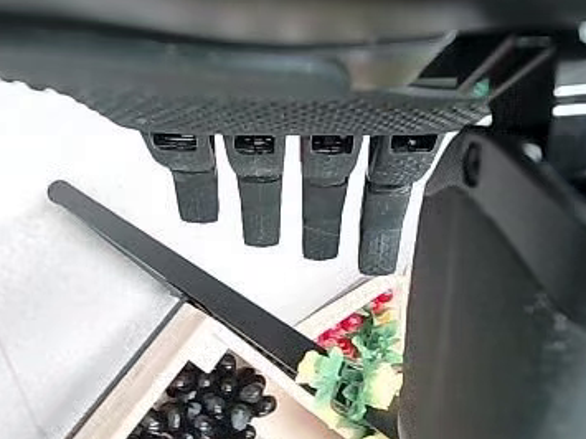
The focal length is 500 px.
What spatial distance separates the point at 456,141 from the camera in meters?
0.071

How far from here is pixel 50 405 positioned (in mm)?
723

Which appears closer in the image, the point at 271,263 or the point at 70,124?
the point at 70,124

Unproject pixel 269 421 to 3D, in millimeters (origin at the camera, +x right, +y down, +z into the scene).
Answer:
(-22, 195, 464)

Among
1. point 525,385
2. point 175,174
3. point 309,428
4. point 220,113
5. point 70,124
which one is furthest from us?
point 70,124

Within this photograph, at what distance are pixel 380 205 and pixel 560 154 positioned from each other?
0.303ft

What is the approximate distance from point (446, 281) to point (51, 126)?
63.2 cm

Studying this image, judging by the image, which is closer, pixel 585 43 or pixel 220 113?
pixel 585 43

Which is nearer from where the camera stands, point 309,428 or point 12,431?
point 309,428

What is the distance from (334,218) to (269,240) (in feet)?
0.090

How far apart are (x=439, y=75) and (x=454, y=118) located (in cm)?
1.5

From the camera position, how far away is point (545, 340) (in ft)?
0.159

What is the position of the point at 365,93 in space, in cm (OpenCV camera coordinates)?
(1.0, -1.7, 7.2)

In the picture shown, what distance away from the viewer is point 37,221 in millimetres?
631

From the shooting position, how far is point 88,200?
0.601 metres

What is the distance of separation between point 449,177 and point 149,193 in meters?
0.707

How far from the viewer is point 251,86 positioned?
0.065m

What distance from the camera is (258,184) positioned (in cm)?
16.1

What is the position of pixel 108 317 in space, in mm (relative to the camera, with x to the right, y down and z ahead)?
(-282, 150, 751)

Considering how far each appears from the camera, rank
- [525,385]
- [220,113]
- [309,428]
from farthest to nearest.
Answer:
[309,428] > [220,113] > [525,385]

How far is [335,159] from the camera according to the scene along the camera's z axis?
0.448ft

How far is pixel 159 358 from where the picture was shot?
38.1cm

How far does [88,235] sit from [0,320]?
0.156 meters
